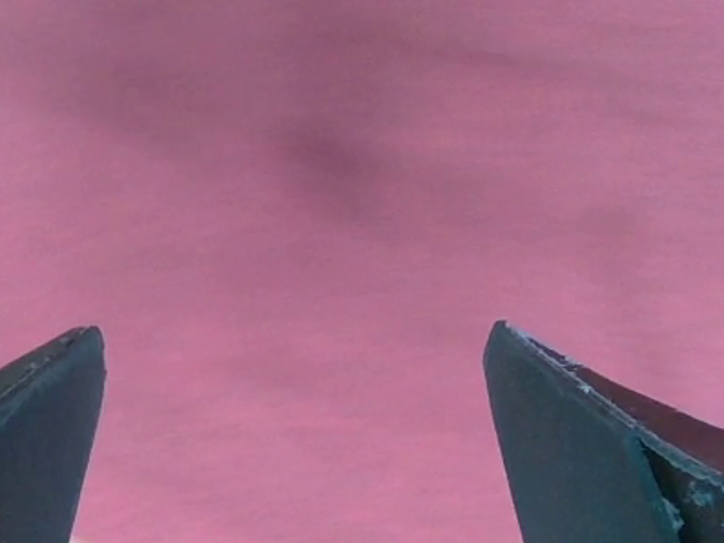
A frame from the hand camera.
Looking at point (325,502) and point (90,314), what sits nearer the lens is point (90,314).
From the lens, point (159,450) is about 10.5 inches away.
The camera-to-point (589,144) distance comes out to 8.0 inches.
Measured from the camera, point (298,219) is 8.5 inches away.
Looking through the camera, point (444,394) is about 9.9 inches away.
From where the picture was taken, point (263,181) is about 8.3 inches away.
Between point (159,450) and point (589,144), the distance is 7.3 inches.
